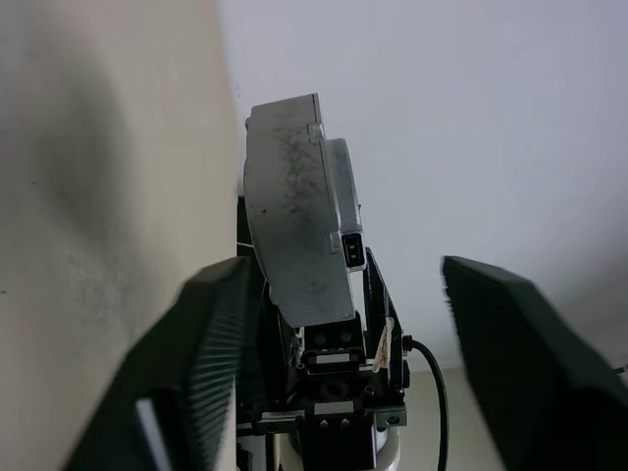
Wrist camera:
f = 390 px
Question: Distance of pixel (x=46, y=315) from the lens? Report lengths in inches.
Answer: 5.9in.

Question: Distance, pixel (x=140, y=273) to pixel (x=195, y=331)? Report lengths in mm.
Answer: 202mm.

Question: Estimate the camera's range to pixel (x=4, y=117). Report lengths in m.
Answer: 0.129m.

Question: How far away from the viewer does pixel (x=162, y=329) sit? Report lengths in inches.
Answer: 2.7in.

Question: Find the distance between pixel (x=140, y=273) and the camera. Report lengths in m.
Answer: 0.246m.

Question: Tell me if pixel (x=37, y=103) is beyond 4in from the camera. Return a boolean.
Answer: True

